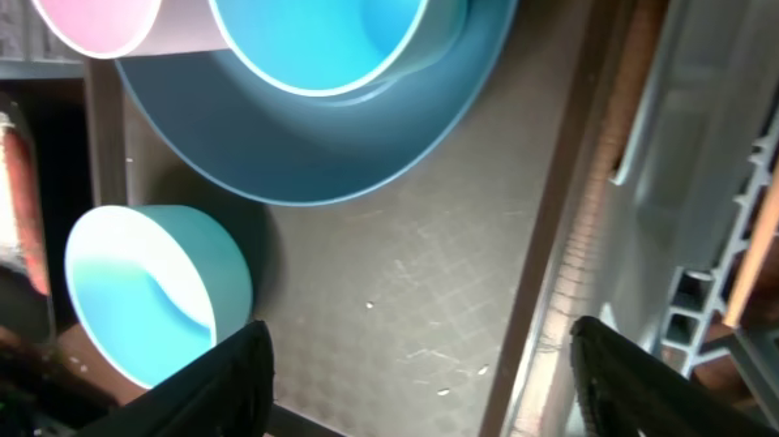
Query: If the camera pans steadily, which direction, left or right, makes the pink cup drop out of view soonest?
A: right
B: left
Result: A
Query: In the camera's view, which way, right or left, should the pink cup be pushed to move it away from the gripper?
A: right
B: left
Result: B
